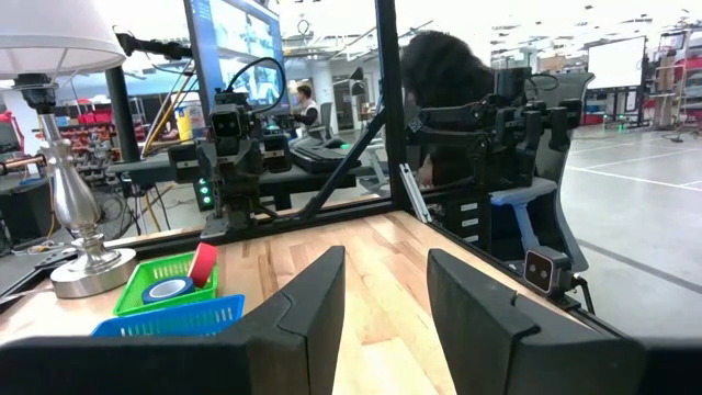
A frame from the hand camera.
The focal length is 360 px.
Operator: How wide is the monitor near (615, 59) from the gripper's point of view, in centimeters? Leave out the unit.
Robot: 55.1
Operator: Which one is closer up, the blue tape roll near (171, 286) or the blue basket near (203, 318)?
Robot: blue basket
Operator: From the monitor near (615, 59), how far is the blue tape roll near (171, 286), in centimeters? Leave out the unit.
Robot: 478.6
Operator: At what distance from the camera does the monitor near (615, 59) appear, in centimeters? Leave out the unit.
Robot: 377.4
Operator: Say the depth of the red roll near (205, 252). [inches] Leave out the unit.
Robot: 20.1
